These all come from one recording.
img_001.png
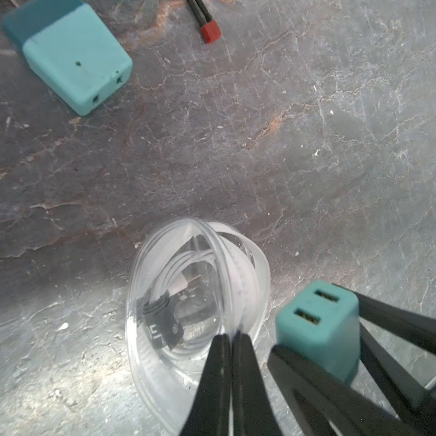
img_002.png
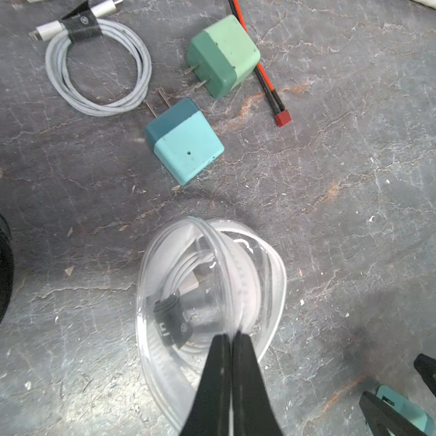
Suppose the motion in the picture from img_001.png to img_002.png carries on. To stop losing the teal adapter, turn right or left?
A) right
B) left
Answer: B
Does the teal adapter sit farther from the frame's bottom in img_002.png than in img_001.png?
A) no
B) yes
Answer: B
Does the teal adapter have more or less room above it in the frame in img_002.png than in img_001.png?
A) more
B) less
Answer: B
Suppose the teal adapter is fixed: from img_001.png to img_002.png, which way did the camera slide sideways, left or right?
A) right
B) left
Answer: A
